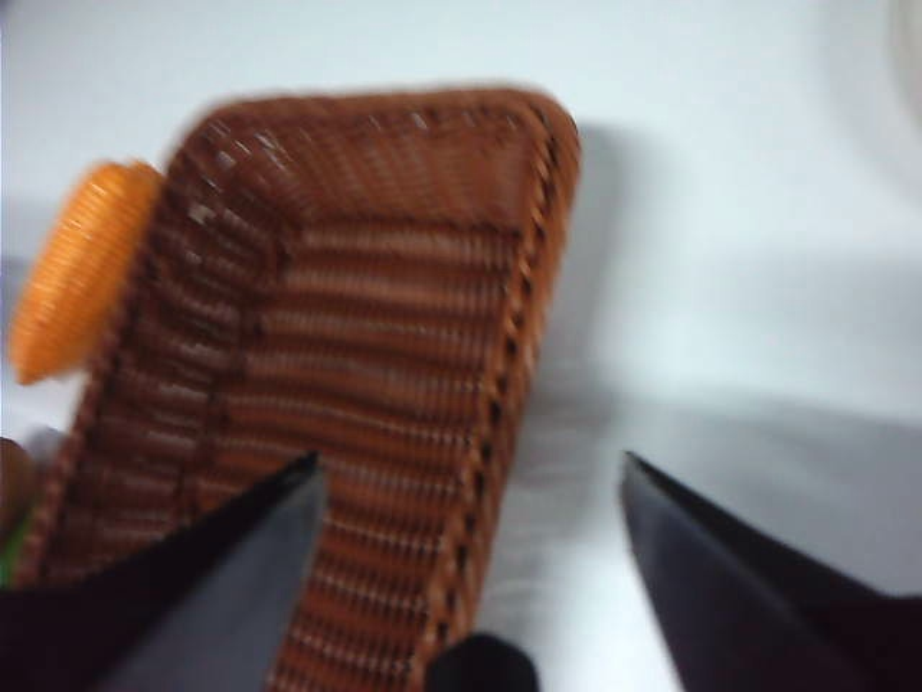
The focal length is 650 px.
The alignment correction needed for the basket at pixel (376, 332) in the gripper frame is 4 cm to the left and 3 cm down.
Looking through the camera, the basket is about 30 cm away.
